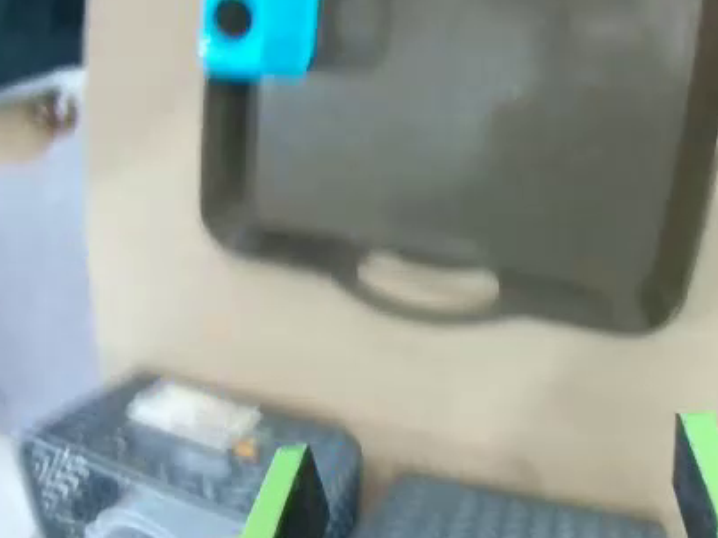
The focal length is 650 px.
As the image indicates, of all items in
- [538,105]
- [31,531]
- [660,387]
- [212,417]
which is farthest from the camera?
[31,531]

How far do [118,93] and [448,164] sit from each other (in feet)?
0.788

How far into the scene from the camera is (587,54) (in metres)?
0.312

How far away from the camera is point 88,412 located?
0.422 metres

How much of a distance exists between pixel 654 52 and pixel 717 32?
1.42 inches

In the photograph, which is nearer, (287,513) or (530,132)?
(287,513)

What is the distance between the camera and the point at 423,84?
13.72 inches

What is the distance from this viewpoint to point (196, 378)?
0.479 metres

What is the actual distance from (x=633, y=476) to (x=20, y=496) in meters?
2.543

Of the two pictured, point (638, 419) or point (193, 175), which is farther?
point (193, 175)

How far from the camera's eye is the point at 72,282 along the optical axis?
1775mm

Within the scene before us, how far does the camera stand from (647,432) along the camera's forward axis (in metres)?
0.370

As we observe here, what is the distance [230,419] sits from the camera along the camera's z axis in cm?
43.8

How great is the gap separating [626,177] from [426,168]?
11.2 cm

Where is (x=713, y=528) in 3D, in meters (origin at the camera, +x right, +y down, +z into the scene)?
(0.064, 0.048, 0.099)

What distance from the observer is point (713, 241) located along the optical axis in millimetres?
323

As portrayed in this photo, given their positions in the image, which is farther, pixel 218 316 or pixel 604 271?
pixel 218 316

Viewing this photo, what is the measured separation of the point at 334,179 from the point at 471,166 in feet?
0.273

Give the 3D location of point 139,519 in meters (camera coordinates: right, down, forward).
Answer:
(-0.144, 0.159, 0.380)

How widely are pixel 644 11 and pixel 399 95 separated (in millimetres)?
142

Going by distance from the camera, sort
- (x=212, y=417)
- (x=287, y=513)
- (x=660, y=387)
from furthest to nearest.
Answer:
(x=212, y=417) > (x=660, y=387) > (x=287, y=513)

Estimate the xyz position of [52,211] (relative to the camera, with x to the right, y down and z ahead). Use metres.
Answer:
(-0.885, -0.163, 1.720)

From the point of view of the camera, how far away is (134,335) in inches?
19.23
